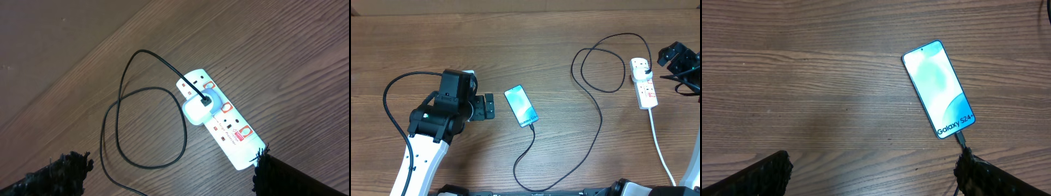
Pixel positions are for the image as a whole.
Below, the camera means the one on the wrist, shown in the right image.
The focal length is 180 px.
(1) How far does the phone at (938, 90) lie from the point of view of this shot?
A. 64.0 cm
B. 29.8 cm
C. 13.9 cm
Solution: B
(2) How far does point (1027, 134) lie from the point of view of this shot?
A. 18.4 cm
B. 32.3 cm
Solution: B
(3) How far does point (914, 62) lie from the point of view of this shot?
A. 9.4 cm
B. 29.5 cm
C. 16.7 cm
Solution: B
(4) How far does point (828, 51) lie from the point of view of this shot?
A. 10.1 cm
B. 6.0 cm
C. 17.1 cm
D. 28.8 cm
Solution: D
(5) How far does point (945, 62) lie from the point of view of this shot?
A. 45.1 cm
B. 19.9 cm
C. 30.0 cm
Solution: C
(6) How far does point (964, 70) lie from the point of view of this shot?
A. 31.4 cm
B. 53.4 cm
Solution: A
